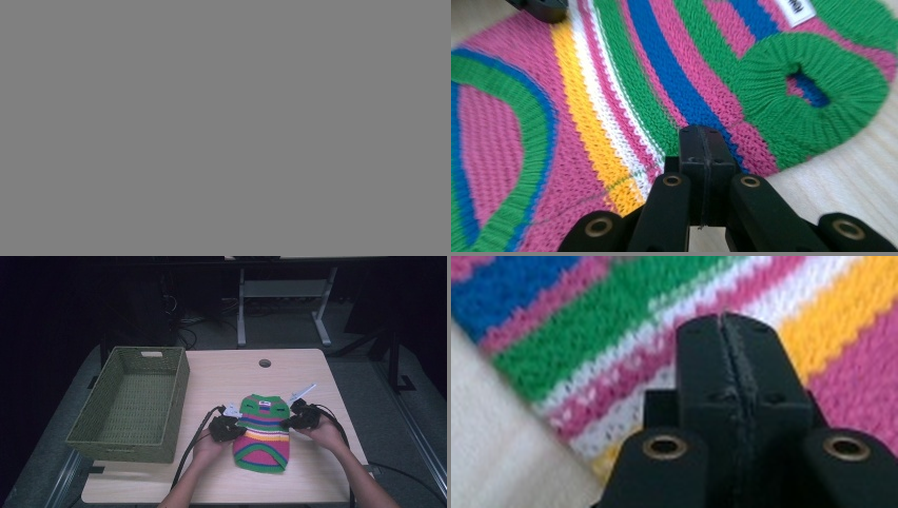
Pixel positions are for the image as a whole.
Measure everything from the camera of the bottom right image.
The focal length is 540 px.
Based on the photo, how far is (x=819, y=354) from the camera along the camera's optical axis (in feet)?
0.342

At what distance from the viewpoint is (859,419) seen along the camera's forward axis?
9.8cm

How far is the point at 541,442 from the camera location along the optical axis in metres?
0.112

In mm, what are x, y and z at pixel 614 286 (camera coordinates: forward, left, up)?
(103, 12, 18)

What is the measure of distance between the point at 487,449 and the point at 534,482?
0.039 ft

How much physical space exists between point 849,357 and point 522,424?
0.067 m

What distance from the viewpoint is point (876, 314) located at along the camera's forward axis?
0.113m

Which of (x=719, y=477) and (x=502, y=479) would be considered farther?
(x=502, y=479)

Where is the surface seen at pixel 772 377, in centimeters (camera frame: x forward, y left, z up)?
(8.3, -1.5, 0.1)

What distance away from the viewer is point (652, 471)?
2.65 inches

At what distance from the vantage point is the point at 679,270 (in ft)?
0.363

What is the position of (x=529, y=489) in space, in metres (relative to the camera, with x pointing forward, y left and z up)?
(0.110, 0.029, -0.021)

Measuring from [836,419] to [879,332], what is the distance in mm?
24

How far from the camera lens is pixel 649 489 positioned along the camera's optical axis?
2.53 inches

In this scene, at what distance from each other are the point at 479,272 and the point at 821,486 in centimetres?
7.2

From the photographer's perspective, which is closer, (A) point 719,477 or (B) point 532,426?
(A) point 719,477

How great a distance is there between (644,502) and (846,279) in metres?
0.078

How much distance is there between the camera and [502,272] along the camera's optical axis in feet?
0.330

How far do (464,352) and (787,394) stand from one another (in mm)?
70

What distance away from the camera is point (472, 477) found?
10.9 cm
